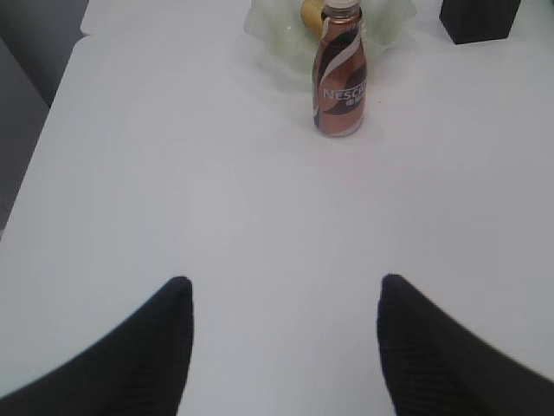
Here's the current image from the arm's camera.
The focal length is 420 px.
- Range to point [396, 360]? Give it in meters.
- Point [396, 360] sits about 0.10 meters away.
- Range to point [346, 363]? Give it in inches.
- Its depth is about 13 inches.
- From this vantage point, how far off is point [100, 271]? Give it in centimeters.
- The depth is 41 centimeters.
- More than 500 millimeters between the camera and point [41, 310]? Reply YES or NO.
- NO.
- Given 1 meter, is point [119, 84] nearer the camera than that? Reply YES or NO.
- YES.
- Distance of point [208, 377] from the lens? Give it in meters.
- Estimated at 0.34 meters.
